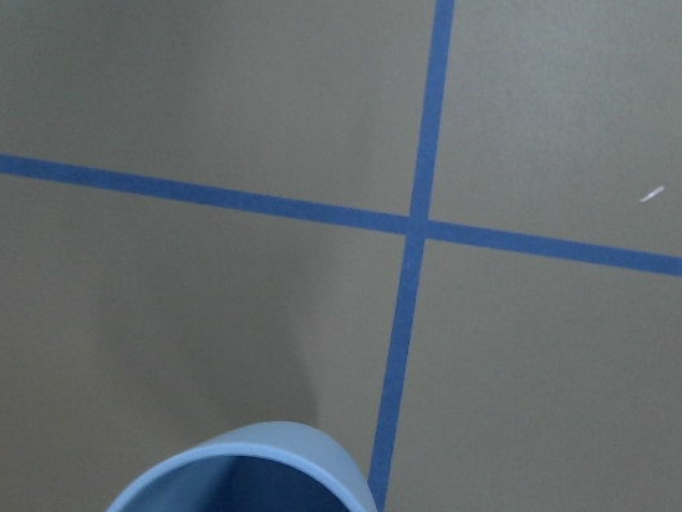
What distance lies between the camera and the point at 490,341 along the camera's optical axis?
0.29 metres

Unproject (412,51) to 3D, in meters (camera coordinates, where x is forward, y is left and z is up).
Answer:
(0.309, -0.038, 0.108)

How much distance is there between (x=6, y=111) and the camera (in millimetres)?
301

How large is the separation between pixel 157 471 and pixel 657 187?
275mm

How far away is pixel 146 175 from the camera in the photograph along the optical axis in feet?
0.98

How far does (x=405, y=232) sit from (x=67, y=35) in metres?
0.20

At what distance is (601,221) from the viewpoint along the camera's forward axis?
11.71 inches

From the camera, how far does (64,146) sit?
0.30 meters

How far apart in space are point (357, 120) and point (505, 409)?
0.539 feet

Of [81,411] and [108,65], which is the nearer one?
[81,411]

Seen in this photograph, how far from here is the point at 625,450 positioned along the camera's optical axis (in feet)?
0.92

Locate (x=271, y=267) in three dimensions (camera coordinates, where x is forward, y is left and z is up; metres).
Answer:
(0.291, 0.035, -0.006)

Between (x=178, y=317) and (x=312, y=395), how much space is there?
77 millimetres

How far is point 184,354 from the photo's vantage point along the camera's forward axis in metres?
0.28

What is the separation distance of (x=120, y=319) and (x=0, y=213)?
0.08 m

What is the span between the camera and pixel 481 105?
12.02 inches

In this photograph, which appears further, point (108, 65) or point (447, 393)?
point (108, 65)

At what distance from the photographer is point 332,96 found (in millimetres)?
305

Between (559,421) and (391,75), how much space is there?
0.20m

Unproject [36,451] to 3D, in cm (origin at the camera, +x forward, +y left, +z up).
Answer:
(27.6, 14.6, -9.4)

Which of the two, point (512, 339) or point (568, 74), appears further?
point (568, 74)
